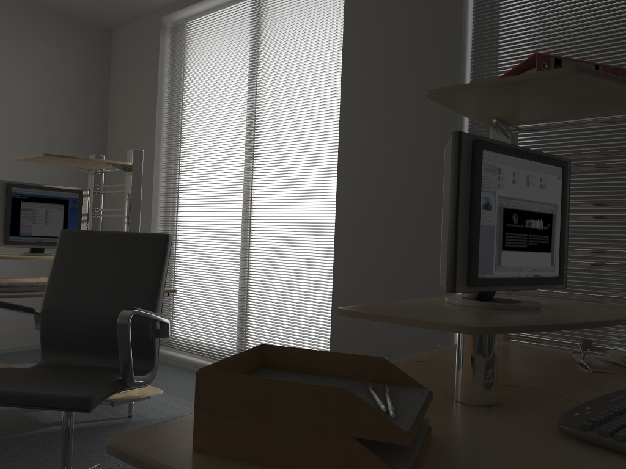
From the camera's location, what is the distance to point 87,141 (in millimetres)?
5047

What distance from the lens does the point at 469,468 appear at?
0.75m

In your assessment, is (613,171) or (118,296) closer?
(118,296)

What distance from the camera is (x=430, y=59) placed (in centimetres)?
300

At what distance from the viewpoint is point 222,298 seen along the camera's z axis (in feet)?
14.2

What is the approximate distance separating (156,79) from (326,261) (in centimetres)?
235

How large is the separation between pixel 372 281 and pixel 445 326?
2.14m

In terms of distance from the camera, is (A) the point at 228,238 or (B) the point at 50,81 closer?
(A) the point at 228,238

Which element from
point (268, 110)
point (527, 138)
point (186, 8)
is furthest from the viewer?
point (186, 8)

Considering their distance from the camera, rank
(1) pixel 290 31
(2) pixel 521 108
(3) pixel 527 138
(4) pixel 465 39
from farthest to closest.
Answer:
(1) pixel 290 31
(4) pixel 465 39
(3) pixel 527 138
(2) pixel 521 108

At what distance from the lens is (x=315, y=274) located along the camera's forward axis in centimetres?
356

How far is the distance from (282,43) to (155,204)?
1795mm

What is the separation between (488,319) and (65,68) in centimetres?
485

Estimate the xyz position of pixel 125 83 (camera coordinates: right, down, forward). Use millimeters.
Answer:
(-1738, -1398, 5028)

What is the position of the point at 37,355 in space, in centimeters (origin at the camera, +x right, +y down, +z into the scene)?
(-228, 100, 448)

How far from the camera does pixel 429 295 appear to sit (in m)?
2.95

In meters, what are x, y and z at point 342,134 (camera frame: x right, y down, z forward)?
(0.18, -0.63, 3.38)

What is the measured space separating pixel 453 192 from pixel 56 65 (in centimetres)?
463

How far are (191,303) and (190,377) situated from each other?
0.74 meters

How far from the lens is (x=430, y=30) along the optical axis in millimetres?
3009

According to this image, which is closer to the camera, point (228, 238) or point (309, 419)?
point (309, 419)

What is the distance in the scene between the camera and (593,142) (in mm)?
2514

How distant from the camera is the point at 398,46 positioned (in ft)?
10.3
